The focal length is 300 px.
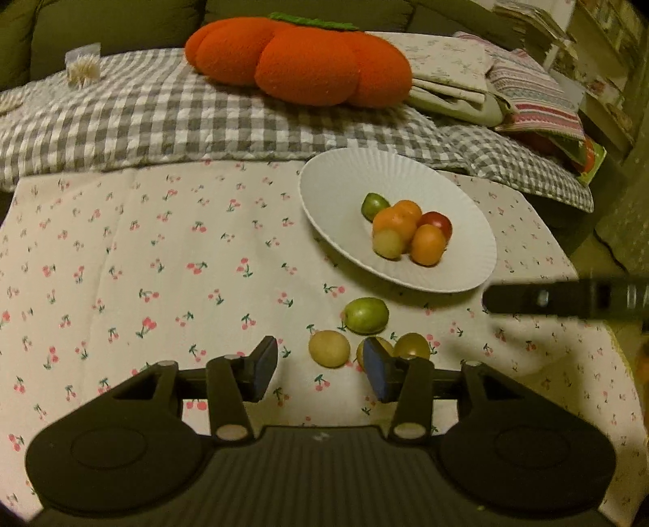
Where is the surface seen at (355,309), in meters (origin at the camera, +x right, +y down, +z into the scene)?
(0.025, 0.027, 0.221)

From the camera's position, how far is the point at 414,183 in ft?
1.13

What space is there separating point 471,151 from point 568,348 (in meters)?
0.40

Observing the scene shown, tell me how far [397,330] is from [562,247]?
91.5cm

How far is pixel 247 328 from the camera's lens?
0.21m

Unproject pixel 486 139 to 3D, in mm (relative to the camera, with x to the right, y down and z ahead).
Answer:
(337, -272, 505)

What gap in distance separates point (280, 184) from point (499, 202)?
348mm

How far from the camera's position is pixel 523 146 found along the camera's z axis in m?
0.56

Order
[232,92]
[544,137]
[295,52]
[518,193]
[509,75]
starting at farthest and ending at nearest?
1. [544,137]
2. [509,75]
3. [518,193]
4. [232,92]
5. [295,52]

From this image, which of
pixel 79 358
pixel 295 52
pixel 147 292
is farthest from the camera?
pixel 295 52

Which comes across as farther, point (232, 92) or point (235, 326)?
point (232, 92)

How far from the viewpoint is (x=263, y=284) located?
9.31 inches

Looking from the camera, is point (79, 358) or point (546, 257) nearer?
point (79, 358)

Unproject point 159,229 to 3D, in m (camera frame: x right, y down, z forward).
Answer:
(-0.151, -0.041, 0.254)

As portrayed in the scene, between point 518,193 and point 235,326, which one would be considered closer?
point 235,326

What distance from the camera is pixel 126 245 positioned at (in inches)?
9.20

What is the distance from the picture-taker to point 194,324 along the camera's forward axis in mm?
205

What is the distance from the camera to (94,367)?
0.16 meters

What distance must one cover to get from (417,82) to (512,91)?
24.8 centimetres

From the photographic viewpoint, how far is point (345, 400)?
19.3 centimetres

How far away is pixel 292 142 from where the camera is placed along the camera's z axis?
0.35 m

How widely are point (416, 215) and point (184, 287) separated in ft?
0.76

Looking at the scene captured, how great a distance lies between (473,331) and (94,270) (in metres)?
0.34
